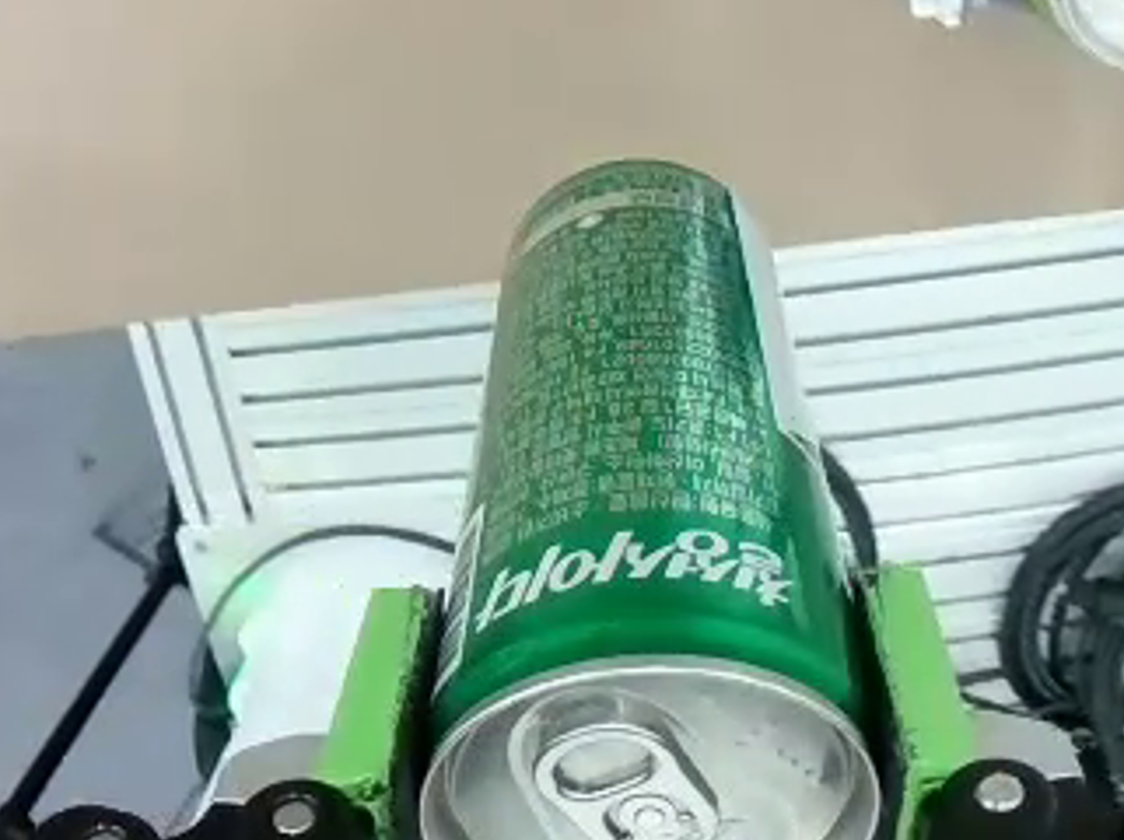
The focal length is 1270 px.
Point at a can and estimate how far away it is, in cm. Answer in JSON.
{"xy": [653, 775], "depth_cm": 11.7}
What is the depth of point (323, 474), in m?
0.740
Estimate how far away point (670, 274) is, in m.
0.176
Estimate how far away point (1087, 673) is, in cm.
66.0
